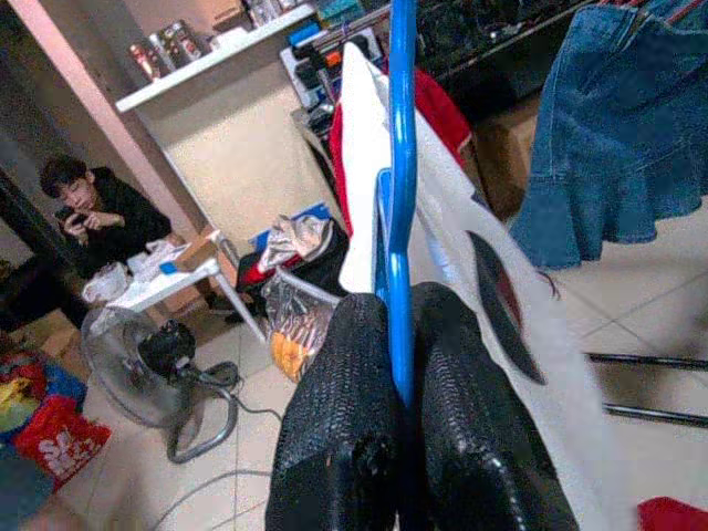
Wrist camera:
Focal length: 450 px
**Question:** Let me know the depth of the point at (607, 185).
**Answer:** The distance between the lens and the point at (607, 185) is 0.646 m.

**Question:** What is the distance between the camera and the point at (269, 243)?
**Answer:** From the viewpoint of this photo, the point at (269, 243) is 1.629 m away.

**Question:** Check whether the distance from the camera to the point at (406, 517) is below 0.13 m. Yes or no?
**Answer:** yes

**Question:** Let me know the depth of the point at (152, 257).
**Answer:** The z-distance from the camera to the point at (152, 257) is 1.594 m.

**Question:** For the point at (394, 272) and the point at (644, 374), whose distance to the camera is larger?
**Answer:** Comparing the point at (394, 272) with the point at (644, 374), the object at greater depth is the point at (644, 374).

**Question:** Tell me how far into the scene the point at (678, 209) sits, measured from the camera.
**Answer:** The point at (678, 209) has a depth from the camera of 0.671 m.

